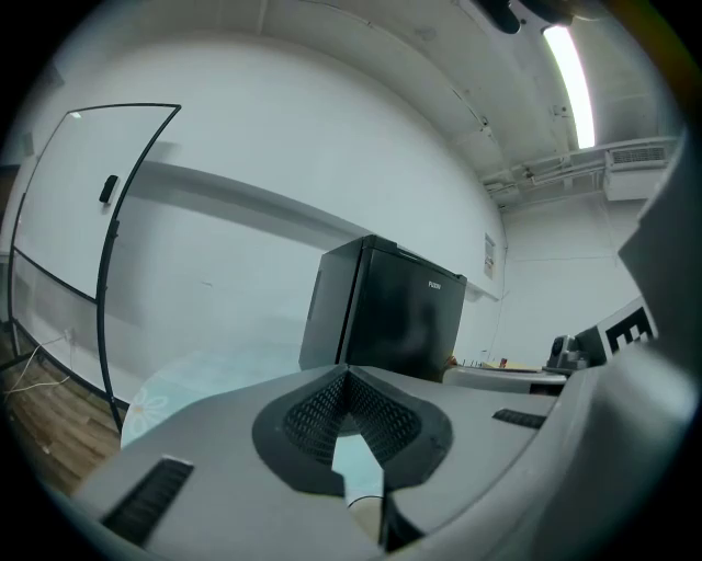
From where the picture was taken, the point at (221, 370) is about 42.2 cm away.
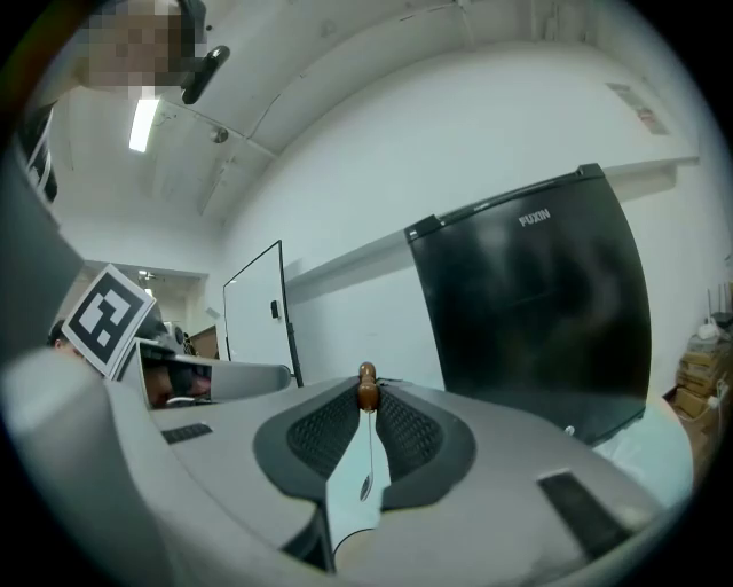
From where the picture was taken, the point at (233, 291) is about 144.4 cm away.
